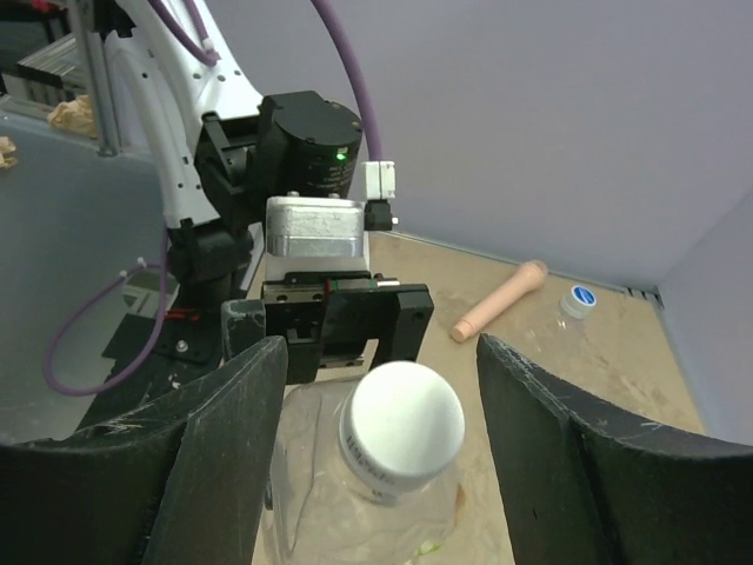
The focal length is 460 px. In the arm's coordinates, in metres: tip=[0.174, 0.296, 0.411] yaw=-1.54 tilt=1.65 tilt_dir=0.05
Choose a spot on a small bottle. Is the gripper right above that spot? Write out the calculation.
Small bottle: at (365, 482)
Going straight down, the gripper lands at: (374, 362)
Offset right in the picture: about 0.002 m
Offset up in the picture: about -0.032 m
Picture right, in the arm's axes = (cos(yaw), sin(yaw)) = (cos(-1.54), sin(-1.54)) = (0.031, -1.000)
Picture up, in the arm's axes = (-sin(yaw), cos(yaw)) = (1.000, 0.031)
Move = offset right * picture right + offset up * picture up = 0.002 * (0.031, -1.000) + (-0.032) * (1.000, 0.031) = (-0.032, -0.003) m
Target = tip + move = (0.174, 0.296) + (-0.032, -0.003) = (0.142, 0.293) m
Length of the move = sqrt((-0.032)^2 + (-0.003)^2) = 0.032 m
Lined up (within 0.02 m)? 0.032 >= 0.02, so no
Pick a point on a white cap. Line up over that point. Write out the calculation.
White cap: at (401, 423)
Going straight down, the gripper lands at: (374, 362)
Offset right in the picture: about 0.009 m
Offset up in the picture: about -0.019 m
Picture right, in the arm's axes = (cos(yaw), sin(yaw)) = (cos(-1.54), sin(-1.54)) = (0.031, -1.000)
Picture up, in the arm's axes = (-sin(yaw), cos(yaw)) = (1.000, 0.031)
Move = offset right * picture right + offset up * picture up = 0.009 * (0.031, -1.000) + (-0.019) * (1.000, 0.031) = (-0.019, -0.010) m
Target = tip + move = (0.174, 0.296) + (-0.019, -0.010) = (0.155, 0.286) m
Length of the move = sqrt((-0.019)^2 + (-0.010)^2) = 0.021 m
Lined up already (within 0.02 m)? 0.021 >= 0.02, so no
